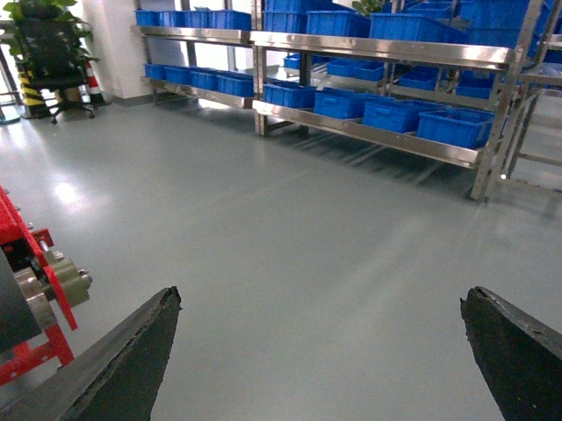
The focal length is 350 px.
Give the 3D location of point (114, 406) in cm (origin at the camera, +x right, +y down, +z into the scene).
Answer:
(-3.3, 3.7, 6.9)

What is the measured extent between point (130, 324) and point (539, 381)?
9.0cm

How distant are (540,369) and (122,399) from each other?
8.7 cm

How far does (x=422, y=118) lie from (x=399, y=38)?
1.663ft

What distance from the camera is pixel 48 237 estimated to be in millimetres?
620

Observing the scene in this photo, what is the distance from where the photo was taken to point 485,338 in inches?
3.51

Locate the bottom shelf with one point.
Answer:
[369,132]

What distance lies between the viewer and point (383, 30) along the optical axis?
7.138 feet

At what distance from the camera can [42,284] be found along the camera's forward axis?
46.5 centimetres

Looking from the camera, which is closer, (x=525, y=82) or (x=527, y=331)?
(x=527, y=331)

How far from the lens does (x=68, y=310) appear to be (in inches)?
18.36

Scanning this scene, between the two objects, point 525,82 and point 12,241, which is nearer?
point 12,241

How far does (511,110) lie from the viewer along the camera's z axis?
200.1 cm

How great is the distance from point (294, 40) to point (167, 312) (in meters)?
2.795

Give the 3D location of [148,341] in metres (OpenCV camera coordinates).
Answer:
(-0.031, 0.028, 0.080)

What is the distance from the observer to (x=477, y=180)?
221.2 centimetres

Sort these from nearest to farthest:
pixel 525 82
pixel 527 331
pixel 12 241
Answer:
pixel 527 331
pixel 12 241
pixel 525 82

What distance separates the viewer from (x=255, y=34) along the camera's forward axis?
280.3 centimetres
